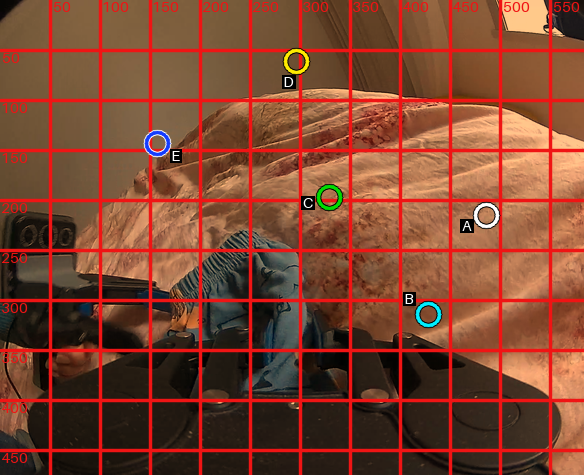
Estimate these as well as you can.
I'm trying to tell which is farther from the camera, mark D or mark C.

Mark D

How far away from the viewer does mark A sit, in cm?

Approximately 12.0 centimeters

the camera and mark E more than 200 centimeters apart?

No

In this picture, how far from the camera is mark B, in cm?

Approximately 11.5 centimeters

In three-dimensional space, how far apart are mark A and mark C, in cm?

Approximately 11.7 centimeters

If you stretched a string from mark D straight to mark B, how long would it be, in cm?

Approximately 212.4 centimeters

